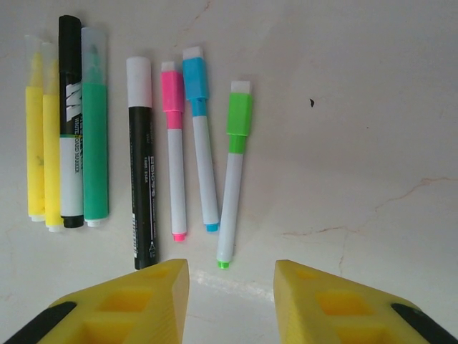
<question>Suppose the black marker at (139, 66) was accidentally set down in the green cap at (240, 99)'s spot. To return it, should it go right or left in this view?</question>
<answer>left</answer>
<question>If the image were flipped left-to-right, on which side of the pink cap at (170, 78) would the green cap at (240, 99) be, left or right?</question>
<answer>left</answer>
<question>If a bug swapped left and right in a detector, which object would it wrongly call the left one, the pink cap at (170, 78) or the green highlighter at (93, 37)?</question>
<answer>the pink cap</answer>
<question>Which half, bottom or top, does the green highlighter at (93, 37) occupy after the frame is given a three-quarter turn clockwise?</question>
<answer>bottom</answer>
